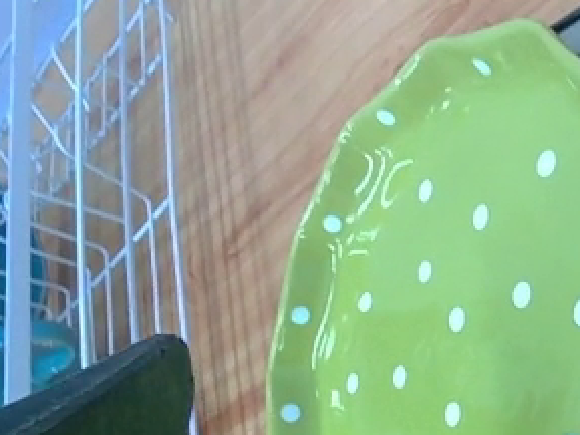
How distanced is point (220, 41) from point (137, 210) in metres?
0.13

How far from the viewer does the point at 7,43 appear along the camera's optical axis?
2.813 ft

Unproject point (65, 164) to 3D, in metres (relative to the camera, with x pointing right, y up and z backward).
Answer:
(-0.173, 0.042, -0.746)

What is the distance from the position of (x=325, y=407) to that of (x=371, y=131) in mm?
101

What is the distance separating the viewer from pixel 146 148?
630mm

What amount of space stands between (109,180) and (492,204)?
44.9 cm

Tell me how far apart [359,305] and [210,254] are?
0.728 feet

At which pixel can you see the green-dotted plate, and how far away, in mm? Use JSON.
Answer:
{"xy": [498, 363], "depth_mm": 235}

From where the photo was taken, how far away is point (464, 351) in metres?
0.25

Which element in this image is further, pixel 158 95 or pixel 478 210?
pixel 158 95

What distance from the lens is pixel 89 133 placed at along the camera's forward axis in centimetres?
72.8

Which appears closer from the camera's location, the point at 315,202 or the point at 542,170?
the point at 542,170

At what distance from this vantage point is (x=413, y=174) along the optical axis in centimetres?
29.4

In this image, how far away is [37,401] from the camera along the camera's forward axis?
0.12 m

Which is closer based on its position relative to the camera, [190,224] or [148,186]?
[190,224]

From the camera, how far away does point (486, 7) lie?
1.181ft

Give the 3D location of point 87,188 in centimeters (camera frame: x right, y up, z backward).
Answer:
(-14.8, 2.1, -70.5)

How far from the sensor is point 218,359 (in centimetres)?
49.0
